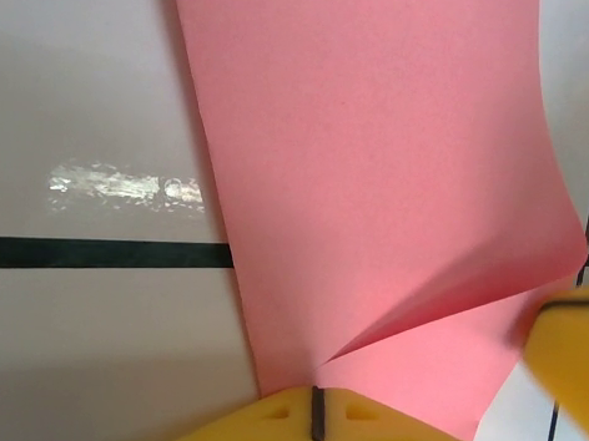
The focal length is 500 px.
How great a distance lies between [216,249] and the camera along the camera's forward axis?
7.9 centimetres

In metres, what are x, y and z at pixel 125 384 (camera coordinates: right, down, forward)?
(-0.025, 0.025, 0.074)

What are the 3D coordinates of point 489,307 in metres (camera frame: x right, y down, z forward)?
(0.050, 0.022, 0.123)

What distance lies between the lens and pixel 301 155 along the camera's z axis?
0.086m

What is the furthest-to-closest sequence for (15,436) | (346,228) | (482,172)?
(482,172), (346,228), (15,436)

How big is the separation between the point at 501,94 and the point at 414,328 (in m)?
0.059

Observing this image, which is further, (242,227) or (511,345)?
(511,345)

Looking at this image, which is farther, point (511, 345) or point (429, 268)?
point (511, 345)

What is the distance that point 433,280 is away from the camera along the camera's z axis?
0.362ft

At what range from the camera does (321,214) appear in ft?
0.296

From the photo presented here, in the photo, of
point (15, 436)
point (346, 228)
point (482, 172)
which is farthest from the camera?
point (482, 172)

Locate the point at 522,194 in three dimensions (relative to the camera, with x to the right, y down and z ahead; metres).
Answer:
(0.059, -0.007, 0.127)

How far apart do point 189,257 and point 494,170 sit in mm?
80

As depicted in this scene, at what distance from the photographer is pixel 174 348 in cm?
7.7

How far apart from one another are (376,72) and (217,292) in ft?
0.164

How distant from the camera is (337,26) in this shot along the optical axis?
8.7cm

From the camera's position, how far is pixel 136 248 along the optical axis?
72mm

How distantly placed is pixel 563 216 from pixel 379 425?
0.098m

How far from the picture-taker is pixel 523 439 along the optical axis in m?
0.147

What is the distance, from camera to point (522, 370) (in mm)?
141

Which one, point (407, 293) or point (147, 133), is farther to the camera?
point (407, 293)

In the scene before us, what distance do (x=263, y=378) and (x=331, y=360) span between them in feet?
0.050

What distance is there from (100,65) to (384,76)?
0.171ft
